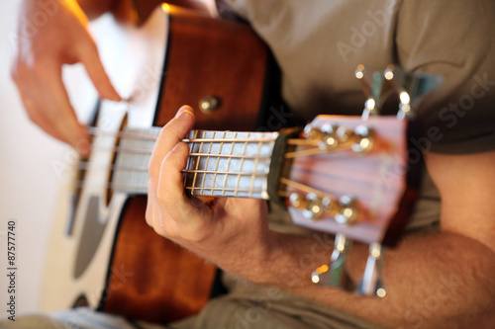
So how far away from us is the guitar neck in this picture?
I'd estimate 66.4 centimetres.
Estimate the guitar neck's real width, not how big it looks in the image.
Somewhere near 5.2 centimetres.
distance camera the guitar headstock
Approximately 54.9 centimetres.
